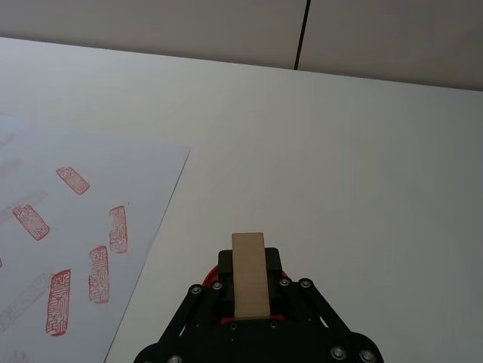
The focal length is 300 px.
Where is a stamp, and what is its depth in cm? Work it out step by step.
Position in the image: (59, 296)
Opposite edges: (55, 336), (61, 271)
Size in the image = √((61 − 55)² + (336 − 271)²) = 65 px
Physical size ≈ 4.1 cm
Distance = focal length × physical size ÷ size in the image = 300 × 4.1 ÷ 65 = 18.9 cm
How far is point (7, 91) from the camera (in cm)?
32.3
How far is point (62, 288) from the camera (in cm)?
19.5
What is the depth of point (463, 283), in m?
0.227
